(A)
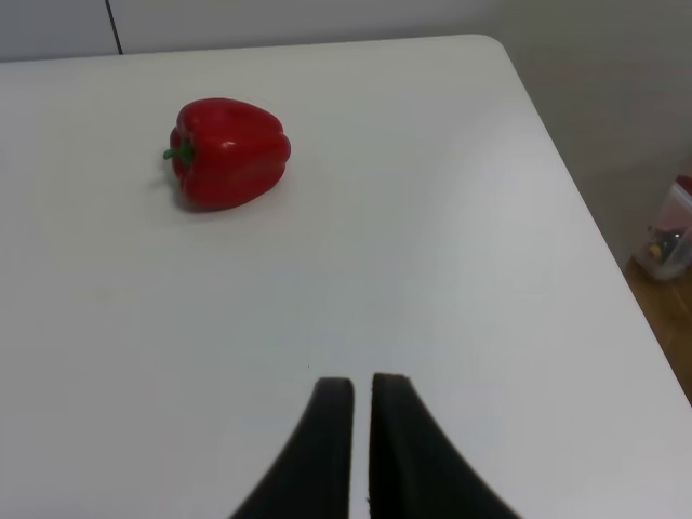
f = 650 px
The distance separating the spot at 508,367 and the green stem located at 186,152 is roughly twenty-eight centimetres.
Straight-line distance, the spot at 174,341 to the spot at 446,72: thirty-nine centimetres.
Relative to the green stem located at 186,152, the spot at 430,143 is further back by nine centimetres.
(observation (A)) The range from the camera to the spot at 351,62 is sixty-six centimetres.
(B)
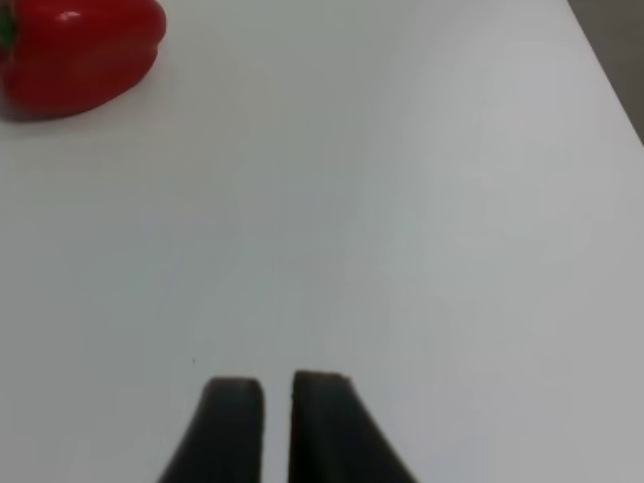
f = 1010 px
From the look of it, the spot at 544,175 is fifty-two centimetres from the camera.
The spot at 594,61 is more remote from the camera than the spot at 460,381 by thirteen centimetres.
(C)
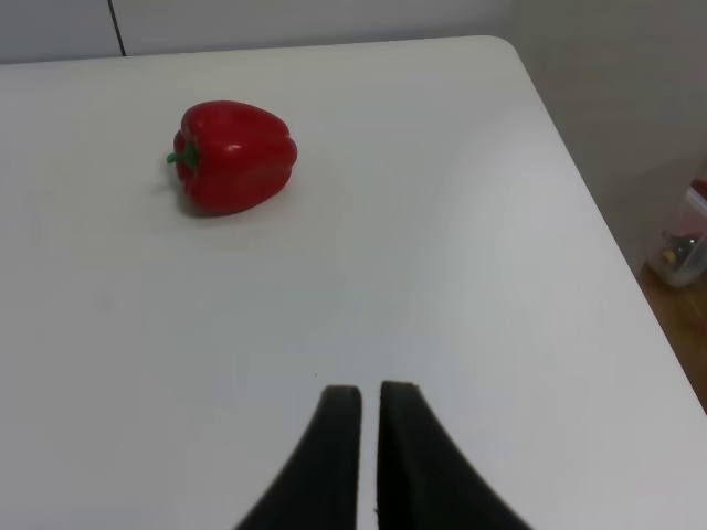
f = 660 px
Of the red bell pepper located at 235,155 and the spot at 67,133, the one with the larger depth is the spot at 67,133.
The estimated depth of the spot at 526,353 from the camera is forty-five centimetres.
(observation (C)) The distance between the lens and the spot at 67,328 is forty-five centimetres.
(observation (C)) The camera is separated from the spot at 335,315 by forty-seven centimetres.
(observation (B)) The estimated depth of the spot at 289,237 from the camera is forty-eight centimetres.
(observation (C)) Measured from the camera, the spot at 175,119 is sixty centimetres away.
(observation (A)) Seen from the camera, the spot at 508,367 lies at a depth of forty-four centimetres.
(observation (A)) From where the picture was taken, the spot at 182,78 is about sixty-three centimetres away.
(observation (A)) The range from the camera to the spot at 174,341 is forty-five centimetres.
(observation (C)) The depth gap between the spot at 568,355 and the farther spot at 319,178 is eleven centimetres.
